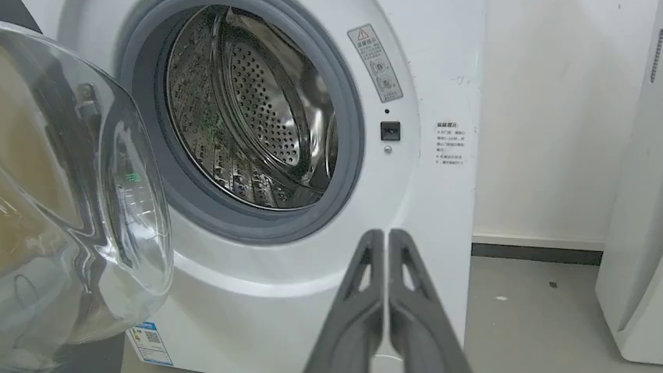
Say the depth of point (658,178). Tell me briefly.
=> Close to 52.5 centimetres.
Depth of point (292,237) from the viewer? Tell me briefly.
=> Looks like 53.8 centimetres.
So is point (526,349) further from the camera than 30 centimetres, would you say? Reply YES or NO.
=> YES
Find the distance between point (543,100) and the camera. Answer in a sentence.
=> Point (543,100) sits about 79.6 centimetres away.
Please tell me the depth of point (371,114) as seen from the camera. Answer in a sentence.
=> I'd say 43.5 centimetres.
Could you tell me how far apart point (658,178) and point (604,303) really are? Answer in a sentence.
=> That's roughly 33.0 centimetres.
How far off is point (604,303) from whoever took this picture? Answer in a sentence.
=> It's roughly 71.6 centimetres from the lens.
How far do you reckon point (371,114) is from point (292,237)? Tell me briefly.
=> ~20.8 centimetres
